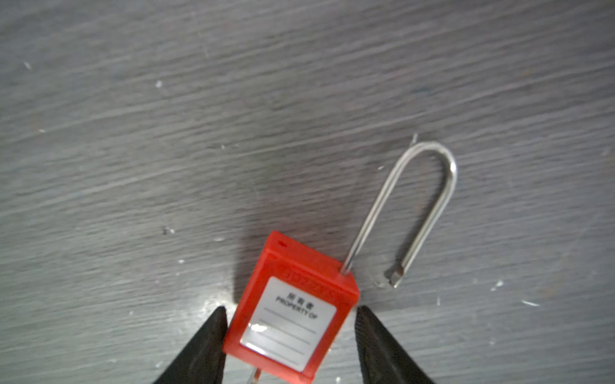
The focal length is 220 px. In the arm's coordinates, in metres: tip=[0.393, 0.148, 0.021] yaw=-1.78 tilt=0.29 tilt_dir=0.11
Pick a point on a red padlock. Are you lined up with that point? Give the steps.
Red padlock: pixel (289, 319)
Going straight down, the gripper lands at: (291, 316)
Error right in the image ≈ 0.000 m
Error up in the image ≈ 0.008 m
Image right, in the arm's axes = (cos(yaw), sin(yaw)) = (cos(-1.78), sin(-1.78)) = (-0.208, -0.978)
Image up, in the arm's axes = (-sin(yaw), cos(yaw)) = (0.978, -0.208)
Move = error right * image right + error up * image up = 0.000 * (-0.208, -0.978) + 0.008 * (0.978, -0.208) = (0.008, -0.002) m
Target = tip + move = (0.393, 0.148) + (0.008, -0.002) = (0.401, 0.146) m
Length of the move = sqrt(0.008^2 + (-0.002)^2) = 0.008 m
Lined up (within 0.02 m)? 0.008 < 0.02, so yes
